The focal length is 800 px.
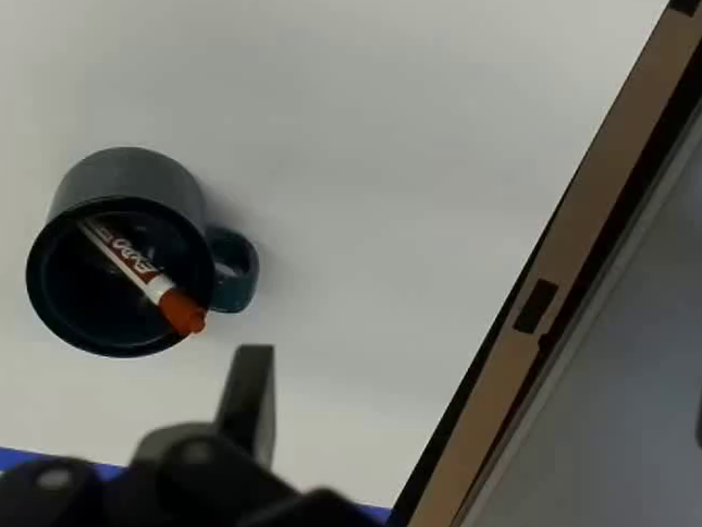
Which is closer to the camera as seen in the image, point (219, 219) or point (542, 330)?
point (219, 219)

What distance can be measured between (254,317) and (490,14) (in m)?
0.260

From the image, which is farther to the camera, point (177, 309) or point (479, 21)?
point (479, 21)

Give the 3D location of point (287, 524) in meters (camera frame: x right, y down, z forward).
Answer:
(-0.007, 0.030, 0.091)

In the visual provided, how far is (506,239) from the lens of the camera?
586 millimetres

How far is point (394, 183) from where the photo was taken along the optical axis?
54.5 cm

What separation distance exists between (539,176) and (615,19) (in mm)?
112

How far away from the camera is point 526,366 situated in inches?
67.60

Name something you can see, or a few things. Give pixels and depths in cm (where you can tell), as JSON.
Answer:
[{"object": "dark teal cup", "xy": [128, 176], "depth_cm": 45.2}, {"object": "marker", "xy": [138, 267], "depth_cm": 45.6}, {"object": "brown strip", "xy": [616, 146]}, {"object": "white desk", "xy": [394, 139], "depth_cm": 53.0}]

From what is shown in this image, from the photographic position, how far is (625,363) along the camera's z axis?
146.2 cm

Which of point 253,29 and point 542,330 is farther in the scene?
point 542,330

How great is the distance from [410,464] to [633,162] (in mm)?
1044

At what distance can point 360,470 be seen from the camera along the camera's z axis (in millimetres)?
671

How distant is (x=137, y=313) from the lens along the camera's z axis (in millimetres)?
477

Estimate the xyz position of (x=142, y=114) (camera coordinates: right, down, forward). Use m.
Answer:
(-0.128, -0.091, 0.490)

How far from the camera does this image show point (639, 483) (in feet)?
4.426

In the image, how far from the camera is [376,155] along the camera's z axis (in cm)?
53.2

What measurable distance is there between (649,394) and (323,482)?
2.944 feet
